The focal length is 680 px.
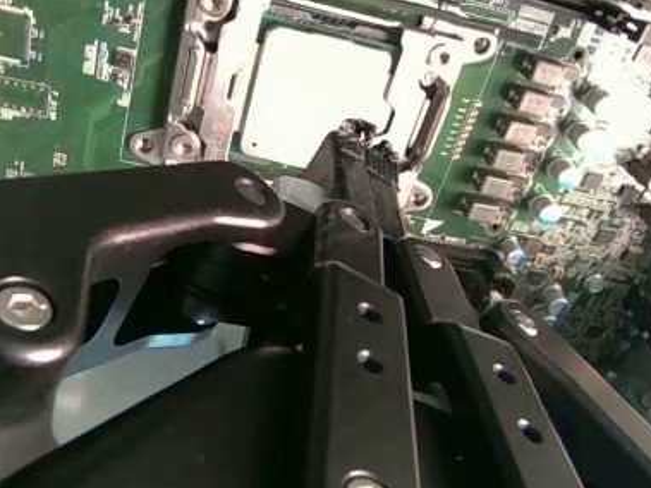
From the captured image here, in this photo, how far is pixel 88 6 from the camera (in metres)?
0.187

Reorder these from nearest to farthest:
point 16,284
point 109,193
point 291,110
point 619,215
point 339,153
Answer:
point 16,284
point 109,193
point 339,153
point 291,110
point 619,215

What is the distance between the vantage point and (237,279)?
111 millimetres

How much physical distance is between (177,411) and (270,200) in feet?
0.154

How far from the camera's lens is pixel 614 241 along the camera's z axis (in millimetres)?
258

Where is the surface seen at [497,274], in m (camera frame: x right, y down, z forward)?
(0.061, 0.011, 0.246)

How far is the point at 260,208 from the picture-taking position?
4.34 inches

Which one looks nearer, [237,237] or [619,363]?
[237,237]

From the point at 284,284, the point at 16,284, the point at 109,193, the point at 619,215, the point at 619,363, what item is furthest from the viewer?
the point at 619,363

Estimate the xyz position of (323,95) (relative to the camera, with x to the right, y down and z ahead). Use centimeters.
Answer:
(-0.1, -4.5, 20.3)

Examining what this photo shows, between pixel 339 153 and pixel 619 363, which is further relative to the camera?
pixel 619 363

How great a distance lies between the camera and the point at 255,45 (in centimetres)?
19.3

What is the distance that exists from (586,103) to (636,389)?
0.383ft

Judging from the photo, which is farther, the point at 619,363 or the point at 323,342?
the point at 619,363

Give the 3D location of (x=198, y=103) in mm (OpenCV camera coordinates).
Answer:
(-38, -42, 201)

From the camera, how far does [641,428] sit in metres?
0.102

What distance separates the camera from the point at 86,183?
0.306 ft

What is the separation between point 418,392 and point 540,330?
0.032 metres

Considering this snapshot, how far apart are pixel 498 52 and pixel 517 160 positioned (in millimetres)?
37

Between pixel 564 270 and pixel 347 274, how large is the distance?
0.182 meters

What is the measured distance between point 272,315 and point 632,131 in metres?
0.172

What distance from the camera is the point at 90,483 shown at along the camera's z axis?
62 millimetres

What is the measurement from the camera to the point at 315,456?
68mm
